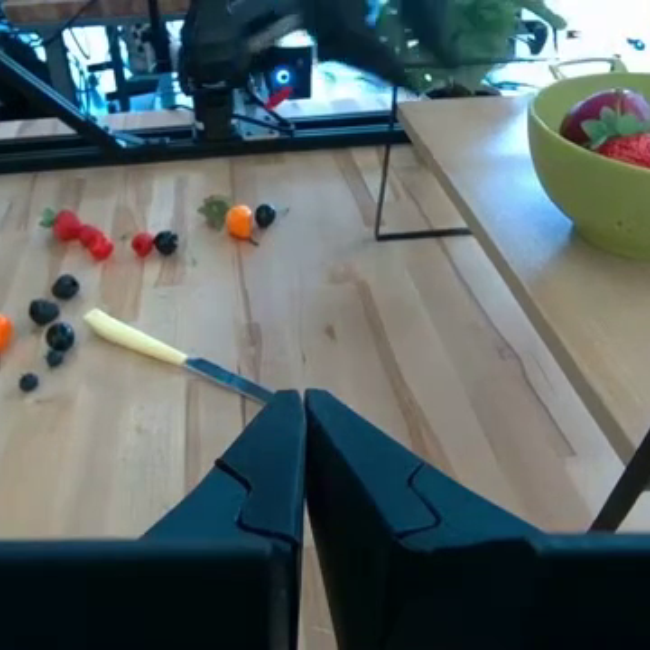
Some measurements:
| tool tip to the knife along axis | 15.0 in |
| the knife left or right of hand | Left |
